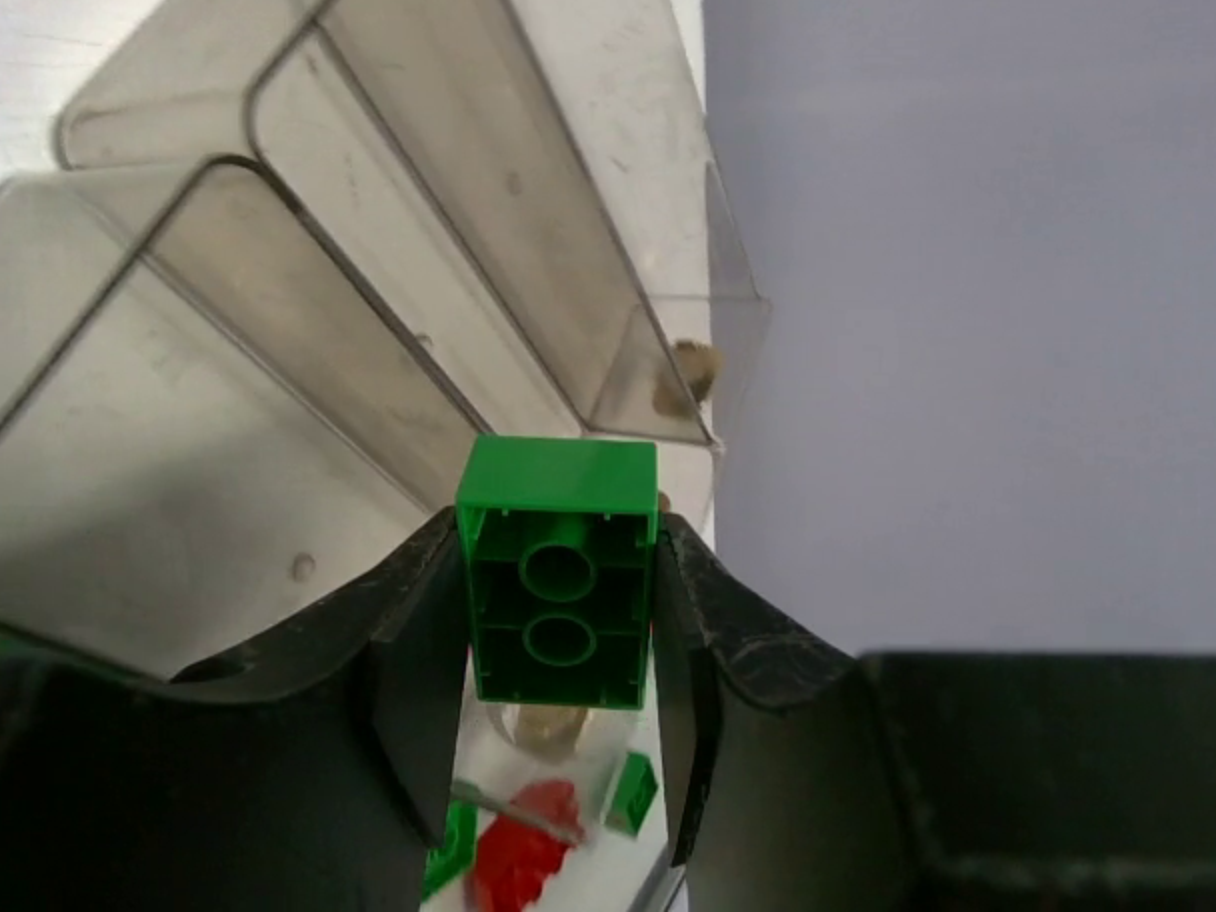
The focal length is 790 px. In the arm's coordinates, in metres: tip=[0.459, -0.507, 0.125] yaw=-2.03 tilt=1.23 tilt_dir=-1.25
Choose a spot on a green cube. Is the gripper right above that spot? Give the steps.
Green cube: at (559, 513)
Spot straight below the gripper: (212, 477)
Error right in the image ≈ -0.017 m, after correcting for the viewing angle (in raw pixels, the point is right of the landing spot)
Error up in the image ≈ 0.008 m, after correcting for the viewing angle (in raw pixels, the point is below the landing spot)
Image right, in the arm's axes = (cos(yaw), sin(yaw)) = (cos(-2.03), sin(-2.03)) = (-0.443, -0.896)
Image up, in the arm's axes = (-sin(yaw), cos(yaw)) = (0.896, -0.443)
Move = error right · image right + error up · image up = -0.017 · (-0.443, -0.896) + 0.008 · (0.896, -0.443) = (0.015, 0.012) m
Target = tip + move = (0.459, -0.507) + (0.015, 0.012) = (0.474, -0.495) m
Distance to move = √(0.015² + 0.012²) = 0.019 m
Lined up (within 0.02 m)? 0.019 < 0.02, so yes
